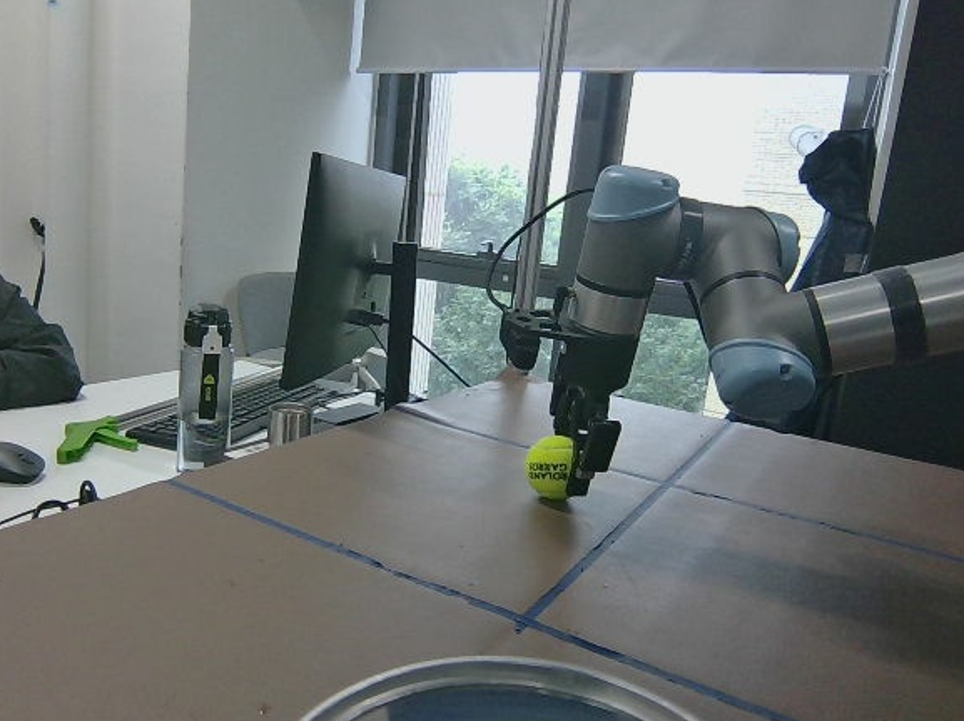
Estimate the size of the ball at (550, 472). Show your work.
Physical size ≈ 6.6 cm
Edges: (550, 436), (550, 499)
Size in pixels = 499 − 436 = 63 px
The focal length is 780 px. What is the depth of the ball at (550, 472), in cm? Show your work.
Depth = focal length × physical size / size in pixels = 780 × 6.6 / 63 = 81.7 cm
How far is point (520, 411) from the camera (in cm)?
117.3
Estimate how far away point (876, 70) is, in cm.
216.3
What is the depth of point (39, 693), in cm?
44.1
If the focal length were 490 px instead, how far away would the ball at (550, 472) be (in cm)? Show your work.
Depth = focal length × physical size / size in pixels = 490 × 6.6 / 63 = 51.3 cm
